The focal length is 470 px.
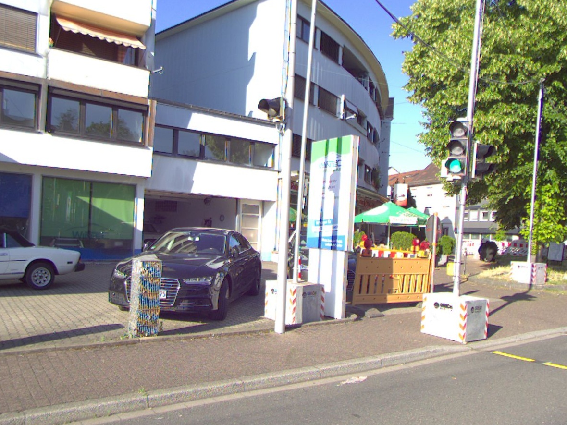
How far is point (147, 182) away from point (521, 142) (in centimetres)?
1324

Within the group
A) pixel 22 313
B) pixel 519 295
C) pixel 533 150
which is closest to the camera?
pixel 22 313

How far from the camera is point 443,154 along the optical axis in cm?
774

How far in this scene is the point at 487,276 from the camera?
51.1ft

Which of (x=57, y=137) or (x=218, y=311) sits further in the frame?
(x=57, y=137)

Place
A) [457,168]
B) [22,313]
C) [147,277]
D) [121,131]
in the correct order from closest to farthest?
[147,277] → [22,313] → [457,168] → [121,131]

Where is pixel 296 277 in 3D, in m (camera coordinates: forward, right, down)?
(8.84, 0.21, 1.17)

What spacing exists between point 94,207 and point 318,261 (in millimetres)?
10909

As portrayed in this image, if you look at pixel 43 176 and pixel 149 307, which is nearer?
pixel 149 307

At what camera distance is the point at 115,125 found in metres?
19.7

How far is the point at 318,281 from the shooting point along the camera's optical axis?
7898 mm

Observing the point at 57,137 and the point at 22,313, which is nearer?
the point at 22,313

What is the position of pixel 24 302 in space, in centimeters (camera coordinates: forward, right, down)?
(765, -444, 148)

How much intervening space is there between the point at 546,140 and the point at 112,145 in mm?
14028

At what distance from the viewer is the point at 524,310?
34.8 feet

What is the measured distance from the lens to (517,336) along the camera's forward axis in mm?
8015

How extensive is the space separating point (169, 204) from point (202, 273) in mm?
19338

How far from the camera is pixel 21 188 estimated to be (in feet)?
49.4

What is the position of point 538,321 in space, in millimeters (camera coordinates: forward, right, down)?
(9404, 4769, 1980)

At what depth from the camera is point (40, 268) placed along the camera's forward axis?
9656 millimetres

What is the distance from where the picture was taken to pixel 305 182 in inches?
350

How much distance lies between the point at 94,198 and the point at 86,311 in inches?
405

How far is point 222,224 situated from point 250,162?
399 centimetres
